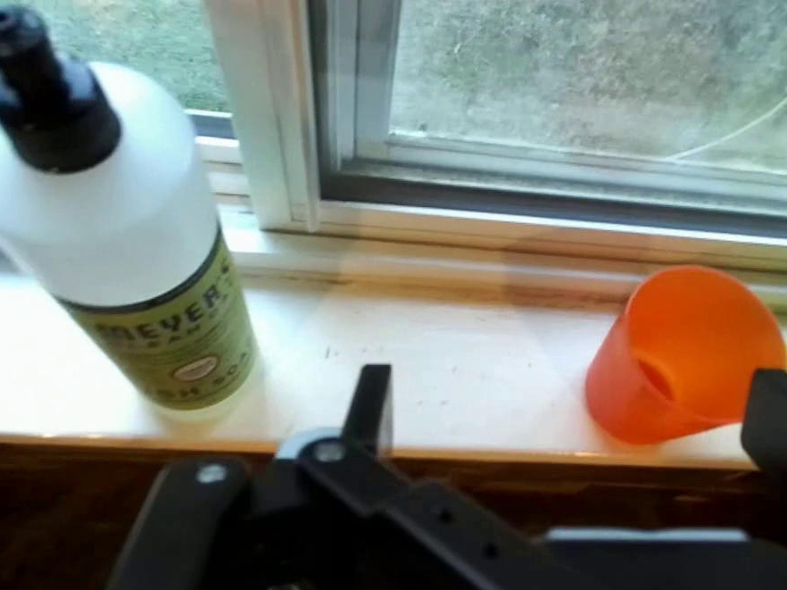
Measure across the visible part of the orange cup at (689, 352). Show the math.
Physical span ≈ 10.3 cm
Edge pixels: (619, 440), (745, 285)
Apparent span = √((745 - 619)² + (440 - 285)²) = 200 px
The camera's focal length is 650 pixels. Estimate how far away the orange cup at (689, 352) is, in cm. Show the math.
Depth = focal length × physical span / apparent span = 650 × 10.3 / 200 = 33.5 cm
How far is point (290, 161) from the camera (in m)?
0.300
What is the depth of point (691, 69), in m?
0.338
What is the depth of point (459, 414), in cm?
35.5
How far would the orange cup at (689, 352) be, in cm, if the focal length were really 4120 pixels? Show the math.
Depth = focal length × physical span / apparent span = 4120 × 10.3 / 200 = 212.2 cm
